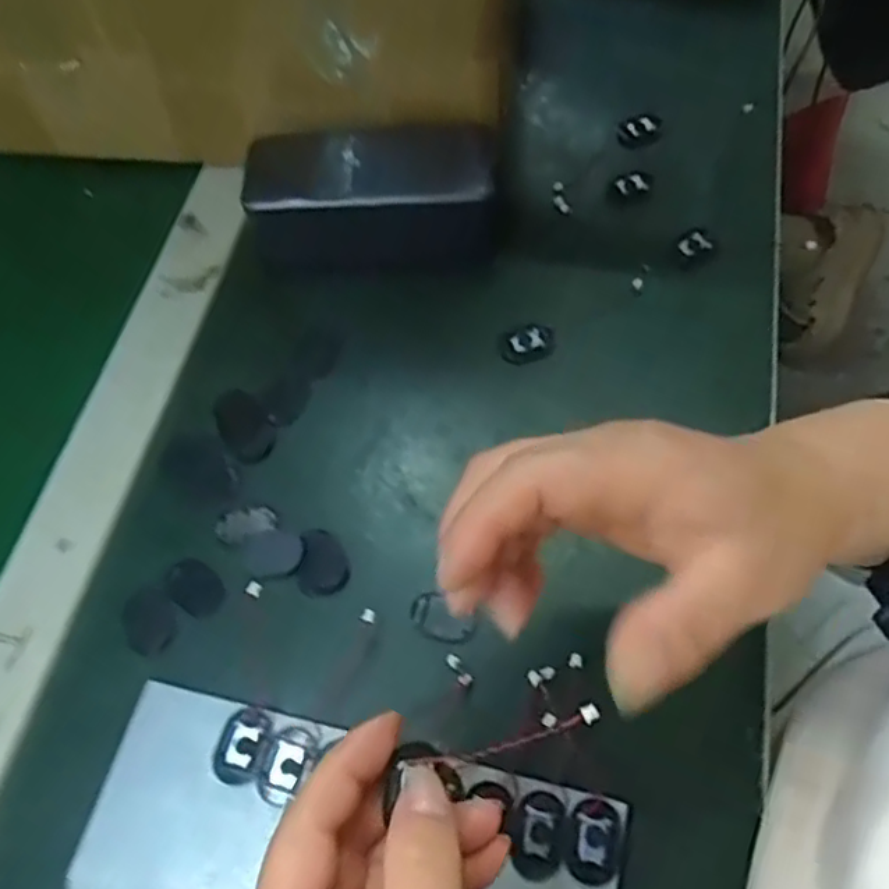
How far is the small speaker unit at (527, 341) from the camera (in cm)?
40.4
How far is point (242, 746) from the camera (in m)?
0.312
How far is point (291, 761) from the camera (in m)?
0.309
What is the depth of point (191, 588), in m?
0.354
